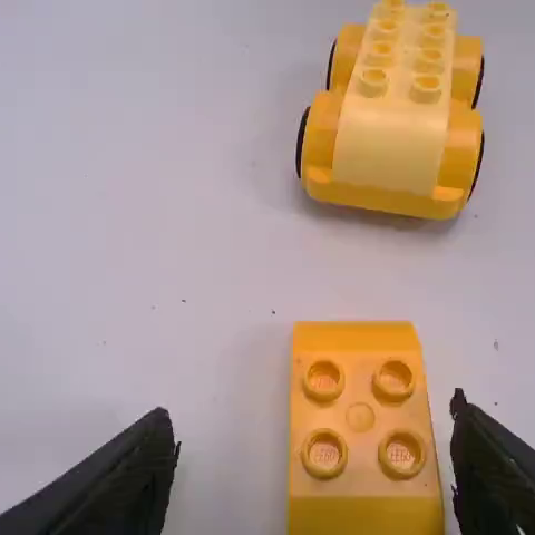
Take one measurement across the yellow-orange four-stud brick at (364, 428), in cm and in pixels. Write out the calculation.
True size ≈ 2.9 cm
Edge pixels: (291, 428), (431, 428)
Size in pixels = 431 - 291 = 140 px
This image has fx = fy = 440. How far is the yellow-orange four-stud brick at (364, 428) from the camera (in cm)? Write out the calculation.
Distance = focal length * true size / size in pixels = 440 * 2.9 / 140 = 9.1 cm
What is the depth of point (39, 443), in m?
0.113
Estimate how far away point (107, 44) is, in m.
0.225
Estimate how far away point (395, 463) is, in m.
0.087
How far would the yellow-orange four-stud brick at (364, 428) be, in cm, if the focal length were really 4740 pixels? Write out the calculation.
Distance = focal length * true size / size in pixels = 4740 * 2.9 / 140 = 98.2 cm
